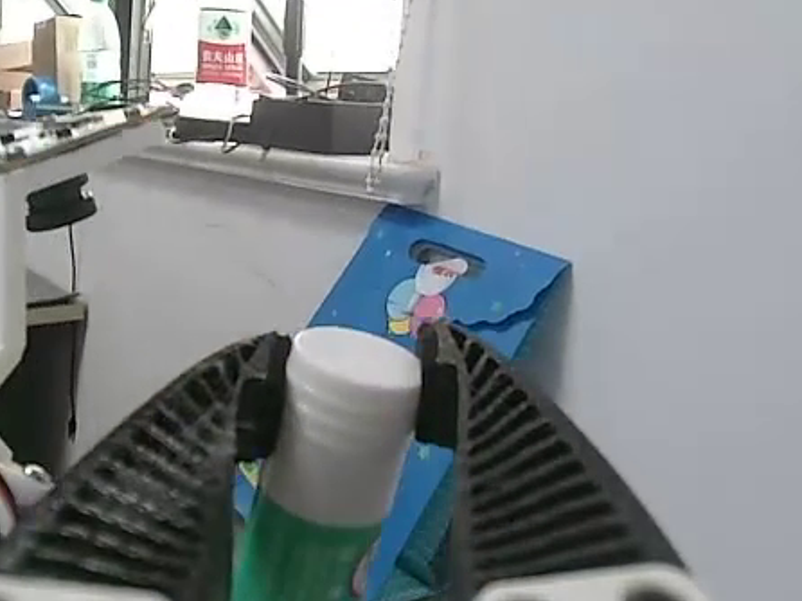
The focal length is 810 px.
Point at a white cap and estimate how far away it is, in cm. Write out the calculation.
Pixel: (351, 380)
Endpoints: (284, 416), (409, 441)
Span in the image = √((409 − 284)² + (441 − 416)²) = 127 px
Real span ≈ 1.9 cm
Depth = focal length × real span ÷ span in the image = 810 × 1.9 ÷ 127 = 12.1 cm
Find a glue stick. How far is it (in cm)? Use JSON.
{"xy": [328, 488], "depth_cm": 11.9}
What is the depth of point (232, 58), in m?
0.976
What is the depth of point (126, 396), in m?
1.065
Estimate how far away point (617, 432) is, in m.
0.523
